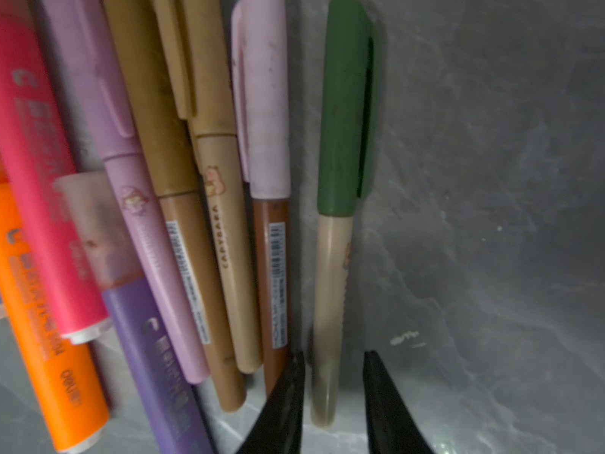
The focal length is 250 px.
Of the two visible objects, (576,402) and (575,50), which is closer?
(575,50)

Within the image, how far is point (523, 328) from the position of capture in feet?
0.298

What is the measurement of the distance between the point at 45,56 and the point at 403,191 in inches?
5.04

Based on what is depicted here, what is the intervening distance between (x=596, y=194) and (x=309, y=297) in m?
0.108

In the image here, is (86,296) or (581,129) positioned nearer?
(581,129)

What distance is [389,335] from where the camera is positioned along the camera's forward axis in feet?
0.322

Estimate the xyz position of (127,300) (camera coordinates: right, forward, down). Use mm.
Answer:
(-59, 95, 23)

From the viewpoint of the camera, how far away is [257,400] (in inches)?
4.41

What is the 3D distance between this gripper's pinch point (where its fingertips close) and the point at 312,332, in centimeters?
1.2

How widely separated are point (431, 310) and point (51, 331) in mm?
138

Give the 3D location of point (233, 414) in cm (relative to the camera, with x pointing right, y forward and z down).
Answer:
(-2.8, 11.5, 7.5)

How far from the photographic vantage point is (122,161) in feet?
0.279

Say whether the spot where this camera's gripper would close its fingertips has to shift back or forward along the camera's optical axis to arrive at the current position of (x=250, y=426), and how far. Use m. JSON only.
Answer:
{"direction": "forward", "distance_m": 0.020}

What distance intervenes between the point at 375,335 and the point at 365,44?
95mm

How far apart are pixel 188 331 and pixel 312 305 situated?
0.148 ft

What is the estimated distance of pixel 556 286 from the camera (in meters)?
0.086

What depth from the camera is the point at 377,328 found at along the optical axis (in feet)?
0.323

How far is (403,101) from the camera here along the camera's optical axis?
81mm

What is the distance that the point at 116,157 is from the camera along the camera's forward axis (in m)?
0.085

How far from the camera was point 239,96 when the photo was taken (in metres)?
0.081

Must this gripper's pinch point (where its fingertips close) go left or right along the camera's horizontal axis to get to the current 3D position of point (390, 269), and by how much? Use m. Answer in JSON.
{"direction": "right", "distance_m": 0.024}

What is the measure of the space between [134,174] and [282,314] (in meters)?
0.064

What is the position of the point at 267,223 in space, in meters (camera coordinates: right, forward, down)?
(-0.011, 0.084, -0.001)

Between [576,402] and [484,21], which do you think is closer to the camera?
[484,21]

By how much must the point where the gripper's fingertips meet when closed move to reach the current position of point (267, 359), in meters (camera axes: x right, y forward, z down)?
(-0.022, 0.001, -0.003)
